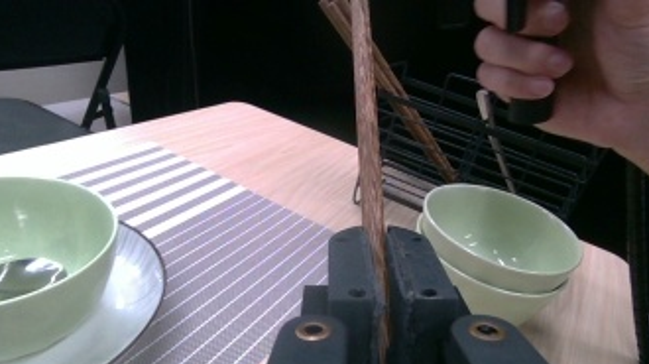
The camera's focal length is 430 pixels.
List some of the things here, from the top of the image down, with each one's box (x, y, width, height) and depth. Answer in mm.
metal spoon: [476, 89, 41, 104]; 358 mm
light green bowl: [423, 185, 159, 108]; 378 mm
light green bowl: [439, 258, 127, 67]; 300 mm

